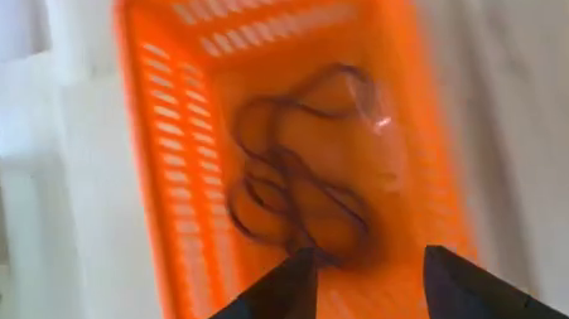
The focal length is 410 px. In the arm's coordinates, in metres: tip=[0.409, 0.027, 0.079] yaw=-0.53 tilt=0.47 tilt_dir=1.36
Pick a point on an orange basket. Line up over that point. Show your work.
Orange basket: pixel (230, 29)
Going straight down, the gripper lands at: (389, 252)
Offset right in the image ≈ -0.070 m
Offset up in the image ≈ 0.103 m
Image right, in the arm's axes = (cos(yaw), sin(yaw)) = (cos(-0.53), sin(-0.53)) = (0.863, -0.506)
Image up, in the arm's axes = (-sin(yaw), cos(yaw)) = (0.506, 0.863)
Move = offset right · image right + offset up · image up = -0.070 · (0.863, -0.506) + 0.103 · (0.506, 0.863) = (-0.008, 0.124) m
Target = tip + move = (0.409, 0.027) + (-0.008, 0.124) = (0.401, 0.151) m
Distance to move = √((-0.008)² + 0.124²) = 0.124 m
Lined up before moving (within 0.02 m)? 0.124 ≥ 0.02, so no
